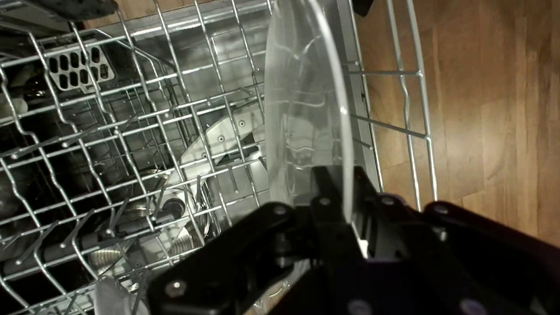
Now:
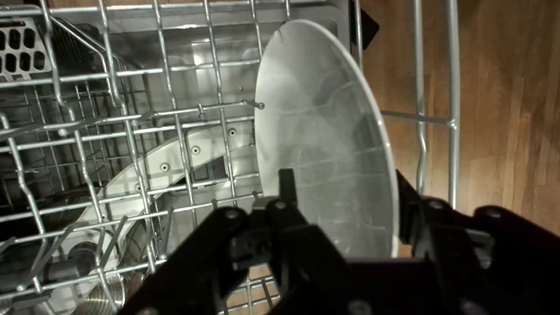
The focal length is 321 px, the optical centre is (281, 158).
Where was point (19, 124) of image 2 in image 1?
[83, 127]
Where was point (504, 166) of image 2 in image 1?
[514, 107]
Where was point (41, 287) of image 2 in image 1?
[154, 227]
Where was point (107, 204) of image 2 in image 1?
[183, 169]
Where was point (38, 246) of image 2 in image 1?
[144, 202]
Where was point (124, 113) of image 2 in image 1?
[189, 101]
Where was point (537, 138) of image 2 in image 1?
[545, 74]
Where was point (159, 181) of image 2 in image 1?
[217, 148]
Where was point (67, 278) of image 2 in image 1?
[168, 221]
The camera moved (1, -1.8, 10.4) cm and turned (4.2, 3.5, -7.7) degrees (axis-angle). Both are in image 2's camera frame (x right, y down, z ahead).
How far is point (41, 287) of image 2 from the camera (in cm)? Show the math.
In image 1: (154, 227)
Lens distortion: small
Without the rotation = (154, 227) rotated by (-4.2, -3.5, 7.7) degrees = (118, 234)
Disparity in x = 118 - 41 = 77 px
Pixels from centre = 118 - 281 = -163 px
Depth = (focal length · move right - pixels from centre · move ahead) / disparity = (321 · 1 - (-163) · 10.4) / 77 = (321 - (-1695.2)) / 77 = 2016.2 / 77 = 26.2 cm
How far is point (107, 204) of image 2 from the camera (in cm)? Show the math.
In image 1: (183, 169)
Lens distortion: small
Without the rotation = (183, 169) rotated by (-4.2, -3.5, 7.7) degrees = (159, 178)
Disparity in x = 159 - 107 = 52 px
Pixels from centre = 159 - 281 = -122 px
Depth = (focal length · move right - pixels from centre · move ahead) / disparity = (321 · 1 - (-122) · 10.4) / 52 = (321 - (-1268.8)) / 52 = 1589.8 / 52 = 30.6 cm
